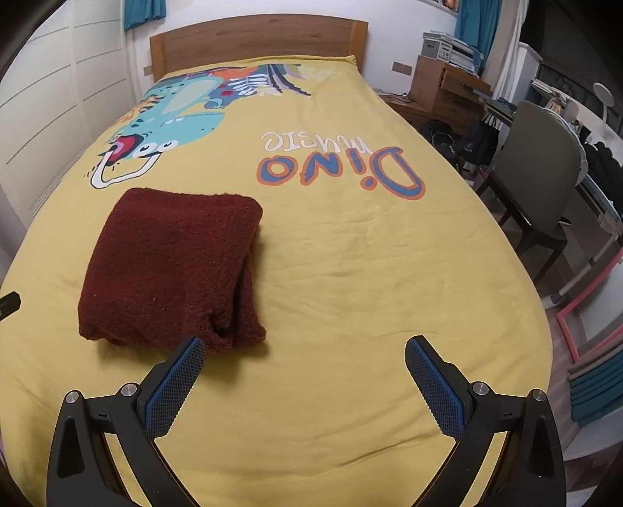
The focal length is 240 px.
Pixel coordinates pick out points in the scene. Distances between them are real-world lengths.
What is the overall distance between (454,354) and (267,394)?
236 mm

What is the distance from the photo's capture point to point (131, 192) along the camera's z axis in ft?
0.945

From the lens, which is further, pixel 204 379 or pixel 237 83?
pixel 237 83

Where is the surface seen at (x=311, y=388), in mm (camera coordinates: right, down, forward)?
(4, 128, 231)

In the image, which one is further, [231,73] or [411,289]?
[231,73]

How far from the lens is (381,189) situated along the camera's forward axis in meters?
0.430

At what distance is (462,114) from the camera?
48.71 inches

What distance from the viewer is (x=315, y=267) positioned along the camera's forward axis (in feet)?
1.044

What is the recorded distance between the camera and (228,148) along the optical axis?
504 millimetres

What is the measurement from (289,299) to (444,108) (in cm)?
180.3

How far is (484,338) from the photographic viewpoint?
26.9 cm

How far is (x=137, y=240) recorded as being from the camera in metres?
0.241

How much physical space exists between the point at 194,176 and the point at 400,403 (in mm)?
520

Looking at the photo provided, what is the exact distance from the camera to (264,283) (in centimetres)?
30.0

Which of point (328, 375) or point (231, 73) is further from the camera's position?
point (231, 73)

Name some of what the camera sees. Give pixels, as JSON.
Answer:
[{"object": "grey chair", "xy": [534, 171]}]

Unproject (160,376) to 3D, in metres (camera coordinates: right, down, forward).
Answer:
(-0.054, 0.040, 0.069)

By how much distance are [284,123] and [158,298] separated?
2.008 feet
